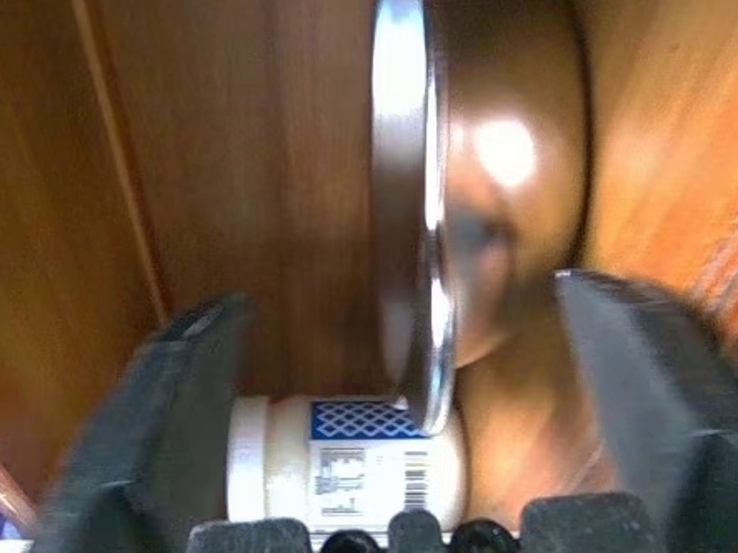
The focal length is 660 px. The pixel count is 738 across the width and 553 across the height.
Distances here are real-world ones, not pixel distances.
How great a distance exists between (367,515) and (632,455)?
0.19 metres

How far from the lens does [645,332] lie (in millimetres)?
85

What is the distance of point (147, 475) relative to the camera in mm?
70

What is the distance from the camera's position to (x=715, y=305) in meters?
0.10

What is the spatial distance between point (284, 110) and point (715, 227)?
8.41 inches

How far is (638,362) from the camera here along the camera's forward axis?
0.09m

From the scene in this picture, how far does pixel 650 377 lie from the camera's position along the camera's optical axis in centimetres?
8.2

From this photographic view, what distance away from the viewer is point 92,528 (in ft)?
0.21

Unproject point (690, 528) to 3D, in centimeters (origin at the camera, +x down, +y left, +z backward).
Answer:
(2.9, -3.7, -8.0)

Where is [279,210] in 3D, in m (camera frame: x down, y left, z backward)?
(-0.032, 0.044, -0.319)

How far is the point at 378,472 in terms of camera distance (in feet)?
0.88

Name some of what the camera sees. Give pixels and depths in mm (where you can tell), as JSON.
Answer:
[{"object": "steel bowl", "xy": [478, 232]}, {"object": "white bottle", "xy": [347, 457], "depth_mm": 270}]

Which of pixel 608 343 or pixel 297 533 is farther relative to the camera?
pixel 608 343

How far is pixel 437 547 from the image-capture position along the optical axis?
6.3 cm

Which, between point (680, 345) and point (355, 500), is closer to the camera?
point (680, 345)

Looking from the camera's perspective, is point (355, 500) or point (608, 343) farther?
point (355, 500)

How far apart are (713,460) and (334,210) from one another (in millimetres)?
255

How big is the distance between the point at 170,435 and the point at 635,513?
0.05 metres
